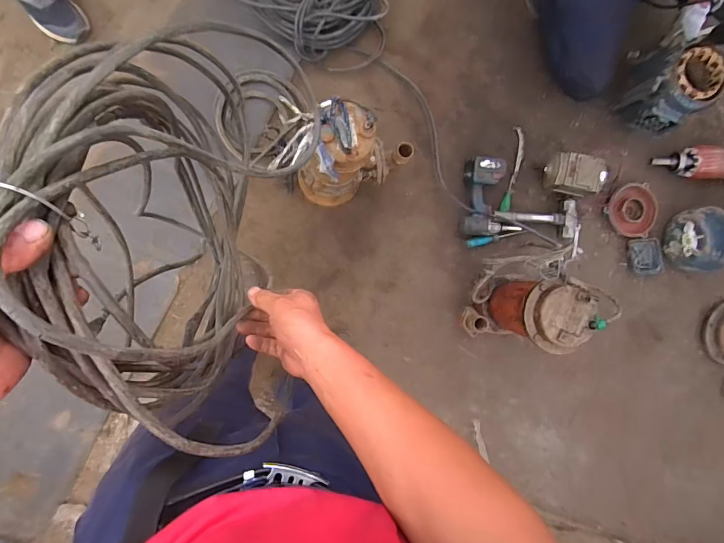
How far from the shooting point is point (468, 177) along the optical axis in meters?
1.307

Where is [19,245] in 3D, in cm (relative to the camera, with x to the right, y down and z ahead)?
(-19.9, -1.5, 24.4)

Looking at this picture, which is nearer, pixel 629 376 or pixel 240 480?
pixel 240 480

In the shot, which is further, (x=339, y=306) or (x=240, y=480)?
(x=339, y=306)

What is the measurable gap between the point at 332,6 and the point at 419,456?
122.2 centimetres

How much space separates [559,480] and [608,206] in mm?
946

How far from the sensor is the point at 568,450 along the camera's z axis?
1.392 metres

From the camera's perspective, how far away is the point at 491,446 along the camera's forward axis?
137.5 centimetres

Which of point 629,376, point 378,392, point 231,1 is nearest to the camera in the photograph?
point 378,392

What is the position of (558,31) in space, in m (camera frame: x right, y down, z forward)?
(0.565, -0.689, 1.187)

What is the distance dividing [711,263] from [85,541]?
1.868m

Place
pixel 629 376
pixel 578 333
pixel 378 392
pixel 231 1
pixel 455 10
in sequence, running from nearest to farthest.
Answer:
pixel 378 392 < pixel 578 333 < pixel 231 1 < pixel 455 10 < pixel 629 376

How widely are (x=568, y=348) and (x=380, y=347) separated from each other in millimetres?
528

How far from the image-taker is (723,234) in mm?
1419

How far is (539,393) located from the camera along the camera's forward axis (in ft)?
4.549

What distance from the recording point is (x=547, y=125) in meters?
1.389

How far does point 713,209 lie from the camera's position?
4.617 ft

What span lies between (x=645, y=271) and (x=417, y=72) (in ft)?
3.386

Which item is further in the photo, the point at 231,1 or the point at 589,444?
the point at 589,444

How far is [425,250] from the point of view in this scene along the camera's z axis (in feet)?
4.408

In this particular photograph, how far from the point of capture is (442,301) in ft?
4.480

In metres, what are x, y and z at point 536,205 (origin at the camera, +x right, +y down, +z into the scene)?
(0.592, -0.223, 1.403)

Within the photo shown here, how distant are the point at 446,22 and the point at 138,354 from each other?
4.733 ft
